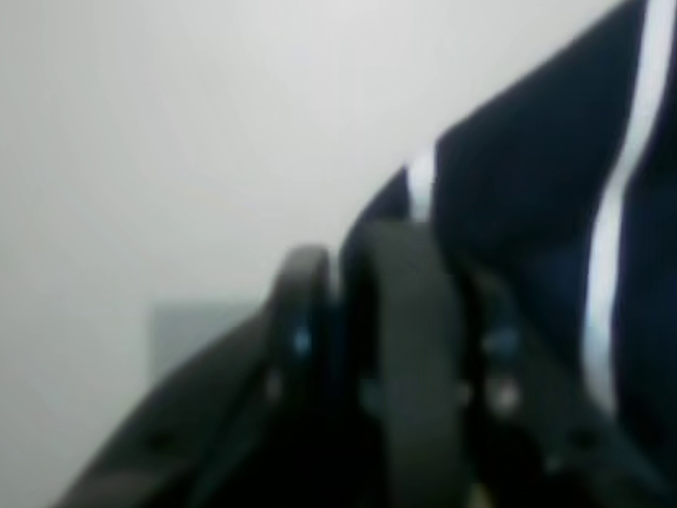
Input: Camera-to-surface at [243, 22] range?
A: 10.6 inches
B: 19.6 inches
C: 3.1 inches
D: 5.7 inches
Output: D
Input: Camera-to-surface at [74, 31] range?
A: 8.9 inches
B: 4.2 inches
C: 6.1 inches
D: 2.9 inches
Output: C
Input: Camera-to-surface at [227, 222] range?
A: 3.3 inches
B: 5.8 inches
C: 10.1 inches
Output: B
Input: Camera-to-surface at [90, 61] range?
A: 6.1 inches
B: 3.3 inches
Output: A
Input: Camera-to-surface at [10, 4] range?
A: 10.7 inches
B: 3.7 inches
C: 2.1 inches
D: 6.3 inches
Output: D
Input: Camera-to-surface at [180, 128] range?
A: 11.6 inches
B: 5.9 inches
C: 23.1 inches
Output: B
